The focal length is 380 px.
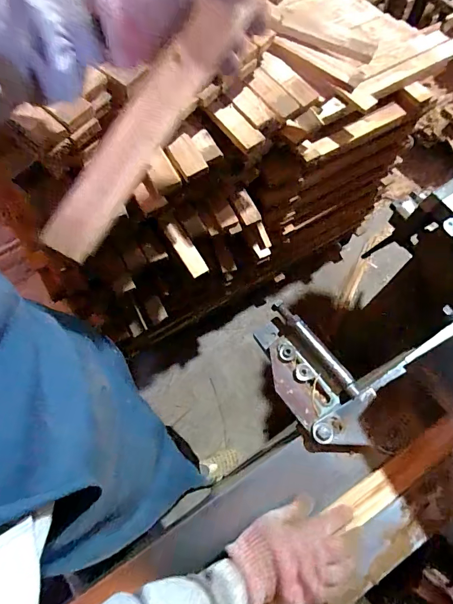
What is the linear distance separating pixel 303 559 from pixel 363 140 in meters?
0.894

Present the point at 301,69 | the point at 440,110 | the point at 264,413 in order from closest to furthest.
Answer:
1. the point at 301,69
2. the point at 264,413
3. the point at 440,110

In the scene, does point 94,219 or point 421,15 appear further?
point 421,15

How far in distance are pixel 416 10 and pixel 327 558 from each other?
2101 millimetres

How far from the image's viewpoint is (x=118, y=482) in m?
0.492

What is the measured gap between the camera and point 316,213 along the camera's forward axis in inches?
43.37

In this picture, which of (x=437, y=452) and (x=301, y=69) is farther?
(x=301, y=69)

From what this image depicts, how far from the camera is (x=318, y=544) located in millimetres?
481

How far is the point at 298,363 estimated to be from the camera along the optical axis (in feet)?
2.042

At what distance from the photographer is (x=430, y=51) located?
925 mm

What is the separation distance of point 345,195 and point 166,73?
911mm

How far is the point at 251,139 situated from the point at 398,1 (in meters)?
1.615

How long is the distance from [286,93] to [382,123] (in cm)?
37.5

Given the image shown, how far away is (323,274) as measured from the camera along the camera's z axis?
1.635 meters

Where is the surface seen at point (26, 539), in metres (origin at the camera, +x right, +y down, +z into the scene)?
(-0.121, 0.144, 0.226)

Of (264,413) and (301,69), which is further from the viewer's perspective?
(264,413)

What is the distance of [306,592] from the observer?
0.473 meters

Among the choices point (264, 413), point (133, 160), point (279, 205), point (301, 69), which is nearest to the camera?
point (133, 160)

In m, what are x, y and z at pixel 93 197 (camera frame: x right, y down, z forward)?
(-0.128, -0.101, 0.360)

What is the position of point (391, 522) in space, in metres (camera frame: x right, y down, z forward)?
(0.229, 0.306, 0.525)

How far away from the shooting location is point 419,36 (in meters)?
0.933

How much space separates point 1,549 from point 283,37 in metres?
0.785

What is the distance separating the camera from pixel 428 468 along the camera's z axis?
0.559m
